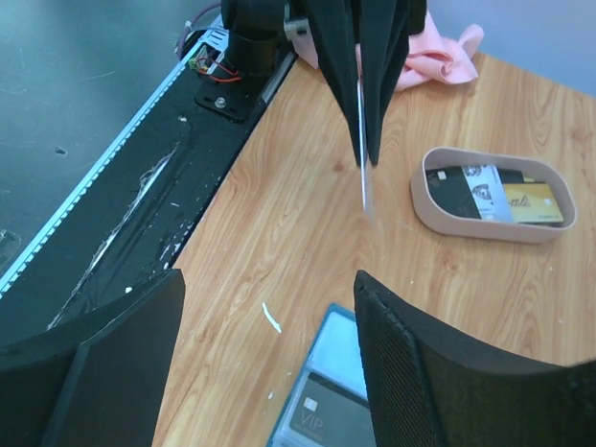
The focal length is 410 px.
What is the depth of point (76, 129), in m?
0.468
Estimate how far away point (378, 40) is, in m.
0.183
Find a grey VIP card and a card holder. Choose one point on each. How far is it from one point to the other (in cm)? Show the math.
Grey VIP card: pixel (330, 419), depth ≈ 34.8 cm
Card holder: pixel (443, 157), depth ≈ 50.5 cm
Gap in the image plane ≈ 29.4 cm
Depth gap = 50.5 − 34.8 = 15.7 cm
Distance = √(gap in the image plane² + depth gap²) = √(29.4² + 15.7²) = 33.3 cm
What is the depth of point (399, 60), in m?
0.225
